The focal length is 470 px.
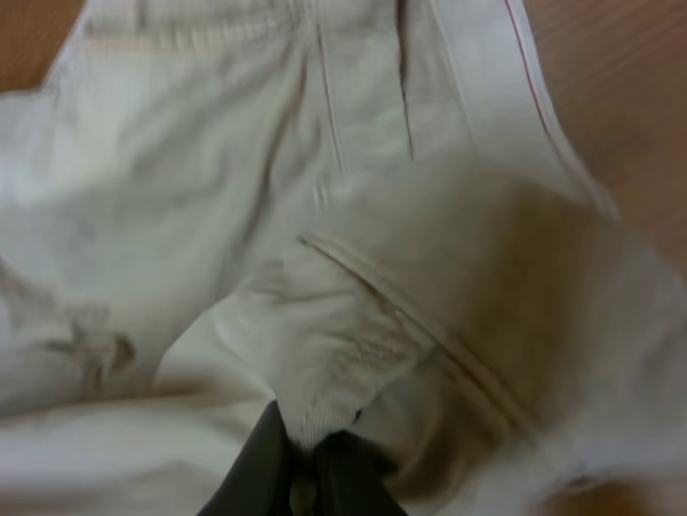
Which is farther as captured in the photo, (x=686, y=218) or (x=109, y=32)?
(x=109, y=32)

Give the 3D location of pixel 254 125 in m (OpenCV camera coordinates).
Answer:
(-0.055, -0.080, 0.278)

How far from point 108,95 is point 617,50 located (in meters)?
0.289

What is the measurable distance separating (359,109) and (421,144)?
0.040 metres

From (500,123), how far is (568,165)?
4.0 cm

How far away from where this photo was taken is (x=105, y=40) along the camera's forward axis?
0.915 ft

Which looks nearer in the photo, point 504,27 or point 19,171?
point 504,27

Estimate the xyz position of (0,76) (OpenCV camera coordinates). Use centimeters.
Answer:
(-24.4, -12.9, 30.6)

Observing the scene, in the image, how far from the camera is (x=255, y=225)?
28.7 cm

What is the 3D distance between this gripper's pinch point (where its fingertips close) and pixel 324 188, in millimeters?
194

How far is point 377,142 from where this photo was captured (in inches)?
10.40

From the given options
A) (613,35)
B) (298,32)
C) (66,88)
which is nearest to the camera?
(613,35)

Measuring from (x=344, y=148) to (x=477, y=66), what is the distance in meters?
0.081

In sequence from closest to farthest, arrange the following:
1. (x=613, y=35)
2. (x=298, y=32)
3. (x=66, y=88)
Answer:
(x=613, y=35), (x=298, y=32), (x=66, y=88)

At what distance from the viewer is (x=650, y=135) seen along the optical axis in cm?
23.2

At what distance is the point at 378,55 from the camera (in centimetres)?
25.6

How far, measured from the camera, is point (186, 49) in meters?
0.276

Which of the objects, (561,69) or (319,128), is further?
(319,128)

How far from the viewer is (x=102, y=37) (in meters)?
0.278

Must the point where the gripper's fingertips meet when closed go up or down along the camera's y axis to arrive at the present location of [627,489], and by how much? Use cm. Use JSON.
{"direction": "down", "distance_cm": 9.2}

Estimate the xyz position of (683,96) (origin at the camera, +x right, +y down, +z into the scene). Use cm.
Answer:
(15.5, -7.4, 22.6)

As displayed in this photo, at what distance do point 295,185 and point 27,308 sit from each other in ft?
0.737

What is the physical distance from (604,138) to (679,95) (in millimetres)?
34

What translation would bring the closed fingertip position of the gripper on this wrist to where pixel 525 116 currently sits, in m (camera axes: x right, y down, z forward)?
(0.101, -0.106, 0.150)

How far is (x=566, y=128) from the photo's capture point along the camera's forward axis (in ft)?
0.786

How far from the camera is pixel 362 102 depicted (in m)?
0.262

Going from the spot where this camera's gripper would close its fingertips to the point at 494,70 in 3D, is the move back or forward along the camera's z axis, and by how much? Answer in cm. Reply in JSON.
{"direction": "forward", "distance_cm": 14.9}
